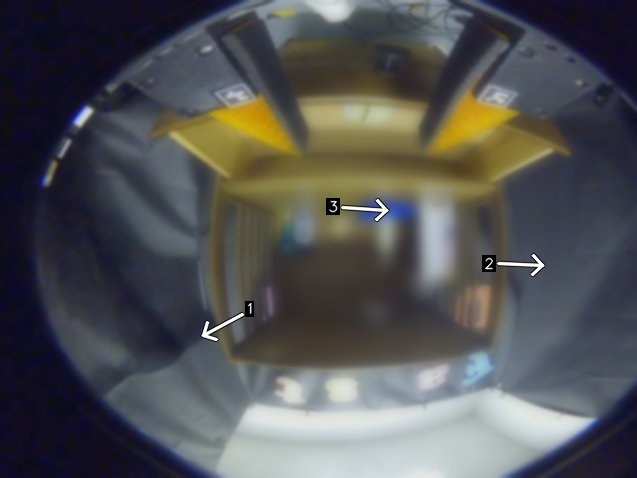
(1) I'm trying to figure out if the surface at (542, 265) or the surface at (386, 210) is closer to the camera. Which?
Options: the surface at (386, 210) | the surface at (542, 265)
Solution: the surface at (386, 210)
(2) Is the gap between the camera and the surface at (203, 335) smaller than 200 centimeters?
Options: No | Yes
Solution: Yes
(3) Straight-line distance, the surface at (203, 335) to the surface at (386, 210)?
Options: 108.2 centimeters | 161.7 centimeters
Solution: 108.2 centimeters
